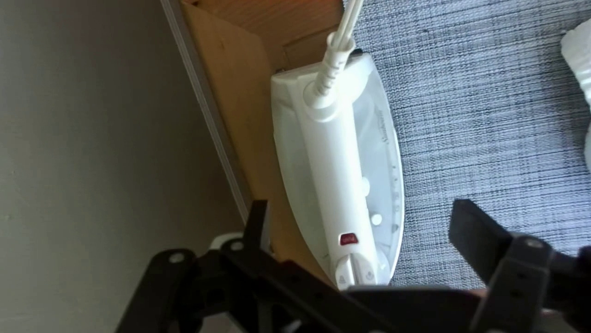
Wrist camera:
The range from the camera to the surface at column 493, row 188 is 12.9 inches.
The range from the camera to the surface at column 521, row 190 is 12.7 inches.
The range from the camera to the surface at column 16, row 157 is 15.4 inches.
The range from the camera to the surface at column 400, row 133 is 13.0 inches.
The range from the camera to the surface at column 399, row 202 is 12.1 inches.
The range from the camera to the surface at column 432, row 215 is 13.4 inches.
